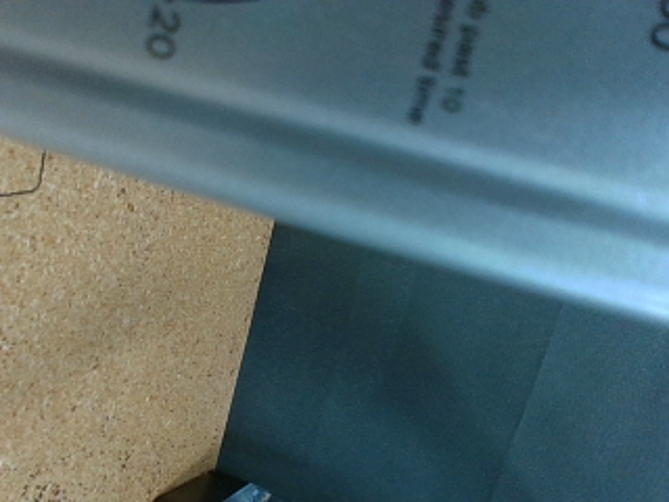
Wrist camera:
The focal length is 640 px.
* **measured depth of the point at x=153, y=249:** 30cm
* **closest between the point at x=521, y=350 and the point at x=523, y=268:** the point at x=523, y=268
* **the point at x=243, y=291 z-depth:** 42cm
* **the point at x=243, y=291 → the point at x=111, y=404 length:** 13cm
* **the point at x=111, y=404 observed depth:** 30cm
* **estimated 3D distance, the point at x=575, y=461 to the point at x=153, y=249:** 30cm
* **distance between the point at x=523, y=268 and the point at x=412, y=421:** 40cm
